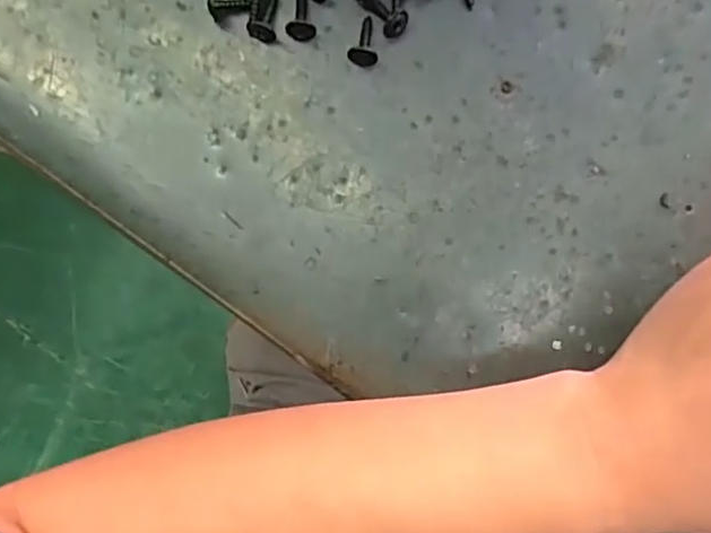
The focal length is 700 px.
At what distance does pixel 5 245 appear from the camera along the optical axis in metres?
1.121

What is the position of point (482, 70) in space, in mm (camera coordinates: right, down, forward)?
(56, -86, 308)

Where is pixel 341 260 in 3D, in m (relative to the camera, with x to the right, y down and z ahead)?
(-0.006, -0.003, 0.316)

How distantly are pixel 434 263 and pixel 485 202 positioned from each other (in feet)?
0.116

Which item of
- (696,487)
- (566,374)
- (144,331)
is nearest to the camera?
(696,487)

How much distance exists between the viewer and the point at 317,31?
31.3cm

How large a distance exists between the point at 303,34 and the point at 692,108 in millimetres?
173

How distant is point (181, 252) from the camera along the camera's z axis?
322 mm

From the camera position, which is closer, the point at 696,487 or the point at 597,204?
the point at 696,487

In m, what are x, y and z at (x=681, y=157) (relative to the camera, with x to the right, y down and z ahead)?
(0.143, -0.048, 0.301)

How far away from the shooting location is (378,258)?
1.030ft

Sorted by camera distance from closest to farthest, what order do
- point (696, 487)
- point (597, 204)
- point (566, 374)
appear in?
point (696, 487) < point (566, 374) < point (597, 204)

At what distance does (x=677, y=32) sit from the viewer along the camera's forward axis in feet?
0.991

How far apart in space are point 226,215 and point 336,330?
7.2cm

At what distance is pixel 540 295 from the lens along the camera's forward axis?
30.8 centimetres

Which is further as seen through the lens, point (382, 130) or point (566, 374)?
point (382, 130)

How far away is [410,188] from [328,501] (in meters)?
0.143

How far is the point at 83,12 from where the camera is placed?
325 mm

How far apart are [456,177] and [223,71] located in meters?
0.114

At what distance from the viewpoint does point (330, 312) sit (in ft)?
1.037

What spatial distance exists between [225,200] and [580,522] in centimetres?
20.2

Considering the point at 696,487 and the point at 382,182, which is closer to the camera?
the point at 696,487

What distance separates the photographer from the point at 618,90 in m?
0.304
